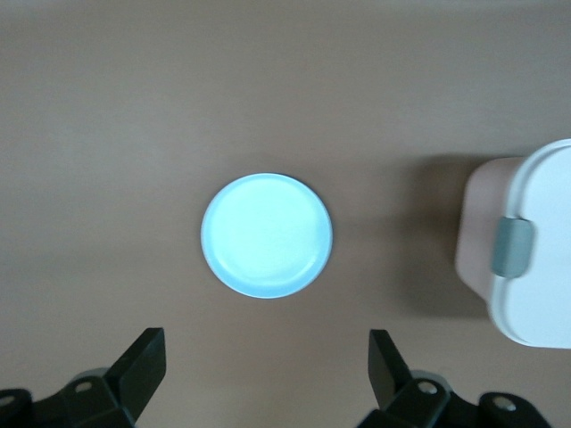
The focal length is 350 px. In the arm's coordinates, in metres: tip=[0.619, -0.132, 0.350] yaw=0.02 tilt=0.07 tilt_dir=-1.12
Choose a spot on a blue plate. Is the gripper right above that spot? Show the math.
Blue plate: pixel (265, 234)
Going straight down, the gripper lands at: (274, 225)
Offset right in the image ≈ -0.014 m
Offset up in the image ≈ -0.014 m
Image right, in the arm's axes = (cos(yaw), sin(yaw)) = (cos(0.02), sin(0.02)) = (1.000, 0.020)
Image up, in the arm's axes = (-sin(yaw), cos(yaw)) = (-0.020, 1.000)
Move = offset right * image right + offset up * image up = -0.014 * (1.000, 0.020) + (-0.014) * (-0.020, 1.000) = (-0.014, -0.014) m
Goal = tip + move = (0.619, -0.132) + (-0.014, -0.014) = (0.605, -0.146) m
Length of the move = sqrt((-0.014)^2 + (-0.014)^2) = 0.01980 m
Lined up (within 0.02 m)? 0.01980 < 0.02, so yes
